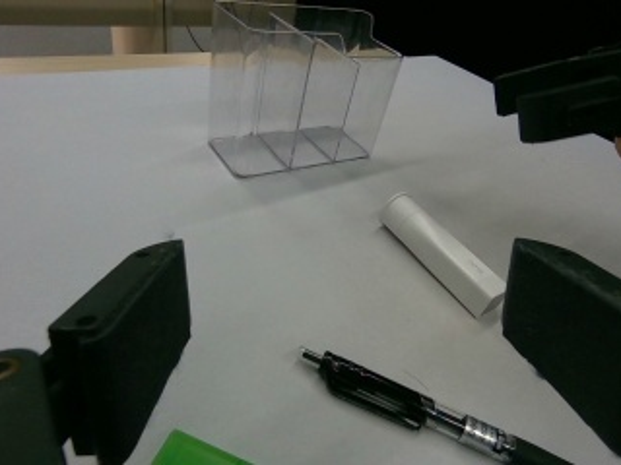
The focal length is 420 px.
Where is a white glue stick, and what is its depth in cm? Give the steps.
Location: (472, 283)
Endpoints: (389, 200), (496, 306)
Apparent span = √((496 − 389)² + (306 − 200)²) = 151 px
Physical span ≈ 9.0 cm
Depth = focal length × physical span / apparent span = 420 × 9.0 / 151 = 25.0 cm
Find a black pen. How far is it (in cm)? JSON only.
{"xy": [367, 390], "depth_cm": 18.0}
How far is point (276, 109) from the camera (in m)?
0.275
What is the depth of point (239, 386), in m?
0.177
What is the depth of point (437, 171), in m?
0.366
